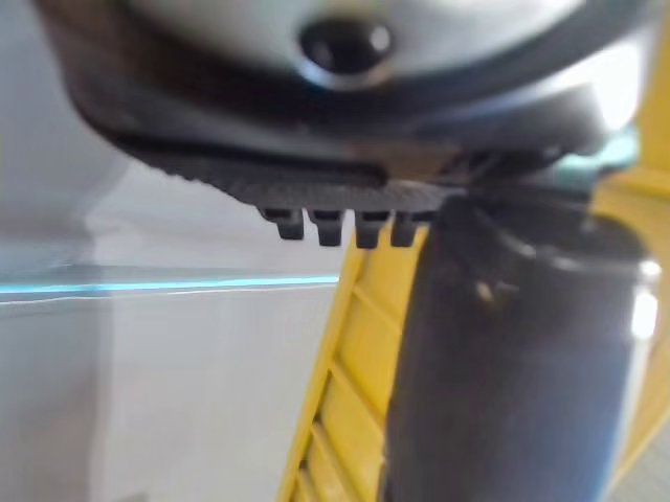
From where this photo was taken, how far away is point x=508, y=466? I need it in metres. 0.048
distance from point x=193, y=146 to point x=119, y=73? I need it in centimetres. 1.2
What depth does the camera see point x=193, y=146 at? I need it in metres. 0.047
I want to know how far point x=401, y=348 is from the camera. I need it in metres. 0.061
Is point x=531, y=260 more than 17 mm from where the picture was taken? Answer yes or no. yes
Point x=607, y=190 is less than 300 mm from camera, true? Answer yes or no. yes
